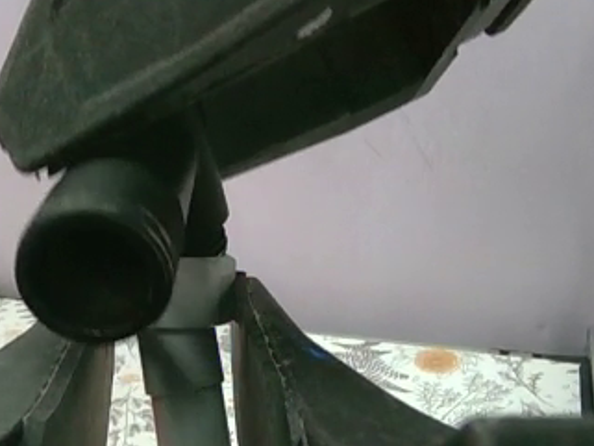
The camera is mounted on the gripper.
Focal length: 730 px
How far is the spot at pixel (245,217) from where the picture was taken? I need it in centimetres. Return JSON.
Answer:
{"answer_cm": 81.2}
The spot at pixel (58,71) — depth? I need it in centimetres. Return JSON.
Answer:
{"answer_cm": 9.3}
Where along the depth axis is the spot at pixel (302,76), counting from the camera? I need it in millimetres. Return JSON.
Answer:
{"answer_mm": 160}
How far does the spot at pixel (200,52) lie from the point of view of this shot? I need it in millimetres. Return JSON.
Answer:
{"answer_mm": 93}
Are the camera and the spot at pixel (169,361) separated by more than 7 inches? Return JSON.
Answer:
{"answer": false}
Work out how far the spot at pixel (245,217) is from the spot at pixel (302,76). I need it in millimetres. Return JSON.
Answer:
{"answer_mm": 655}
